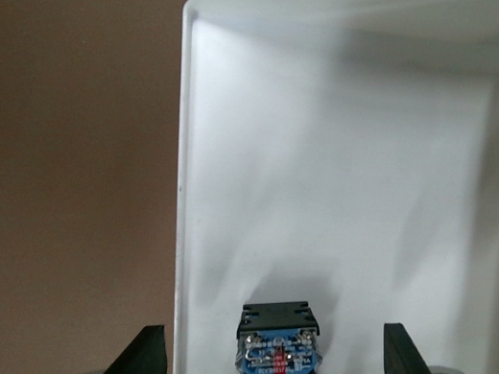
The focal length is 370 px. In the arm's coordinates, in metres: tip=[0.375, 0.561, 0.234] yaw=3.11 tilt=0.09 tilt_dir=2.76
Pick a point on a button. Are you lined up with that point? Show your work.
Button: at (278, 357)
Going straight down, the gripper lands at: (274, 330)
Error right in the picture ≈ 0.002 m
Error up in the picture ≈ -0.008 m
Picture right, in the arm's axes = (cos(yaw), sin(yaw)) = (cos(3.11), sin(3.11)) = (-1.000, 0.032)
Picture up, in the arm's axes = (-sin(yaw), cos(yaw)) = (-0.032, -1.000)
Move = error right × picture right + error up × picture up = 0.002 × (-1.000, 0.032) + (-0.008) × (-0.032, -1.000) = (-0.002, 0.008) m
New position = tip + move = (0.375, 0.561) + (-0.002, 0.008) = (0.373, 0.569) m
Length of the move = √((-0.002)² + 0.008²) = 0.008 m
Lined up (within 0.02 m)? 0.008 < 0.02, so yes
